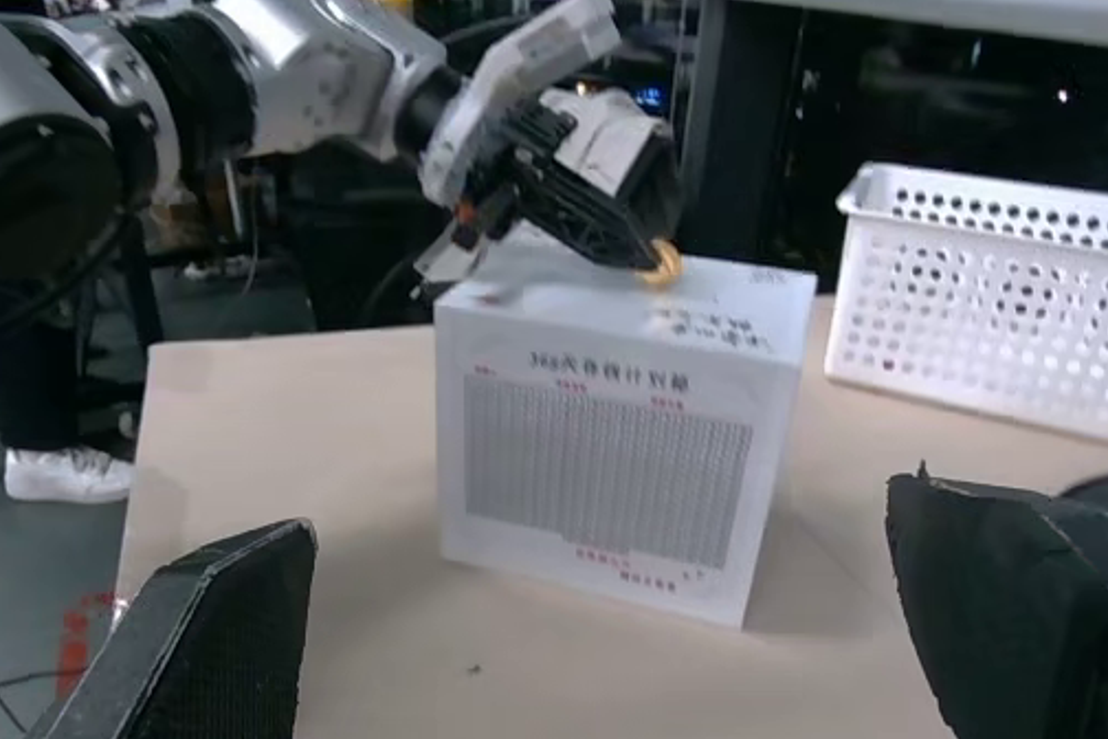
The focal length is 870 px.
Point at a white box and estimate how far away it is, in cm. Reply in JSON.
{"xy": [616, 410], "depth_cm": 38.9}
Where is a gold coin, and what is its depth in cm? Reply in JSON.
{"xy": [669, 260], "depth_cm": 43.0}
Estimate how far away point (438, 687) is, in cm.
39.7
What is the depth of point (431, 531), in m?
0.49
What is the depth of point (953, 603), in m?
0.08
